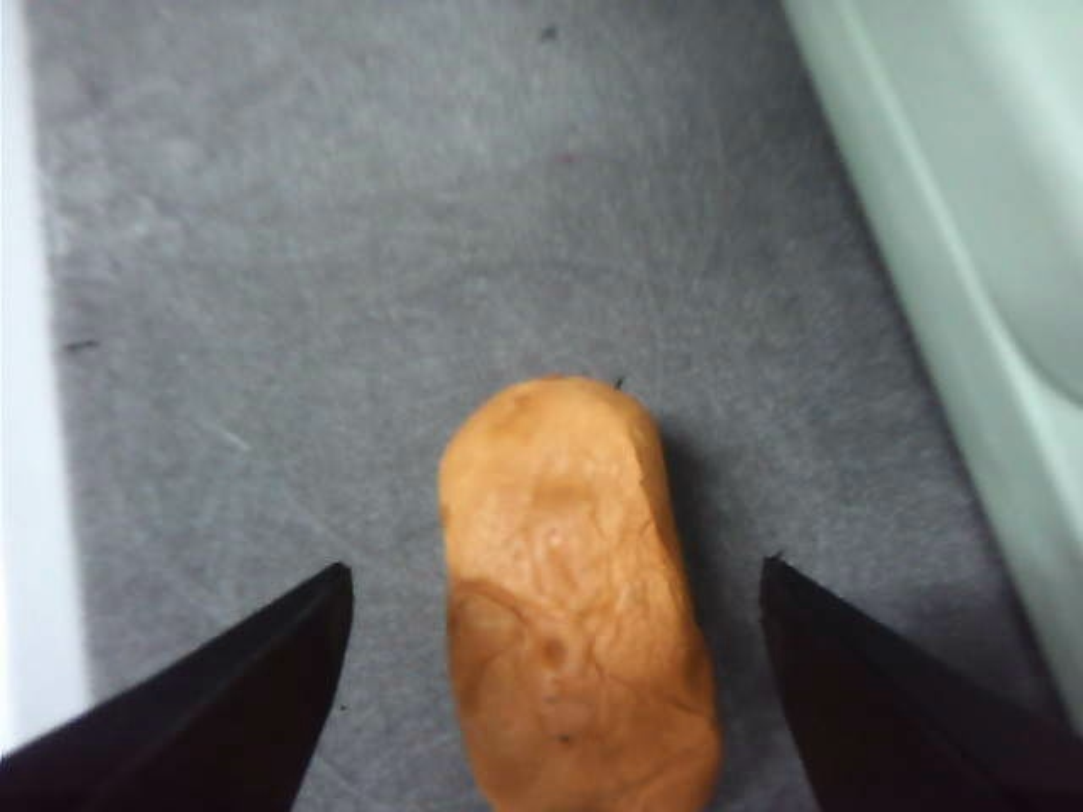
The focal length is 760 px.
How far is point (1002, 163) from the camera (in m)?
0.130
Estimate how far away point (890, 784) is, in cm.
8.3
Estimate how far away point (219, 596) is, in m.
0.186
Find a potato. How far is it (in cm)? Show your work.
Pixel: (584, 680)
Opposite edges: (450, 616), (686, 586)
Apparent span = √((686 − 450)² + (616 − 586)²) = 238 px
Physical span ≈ 4.4 cm
Distance = focal length × physical span / apparent span = 760 × 4.4 / 238 = 14.1 cm
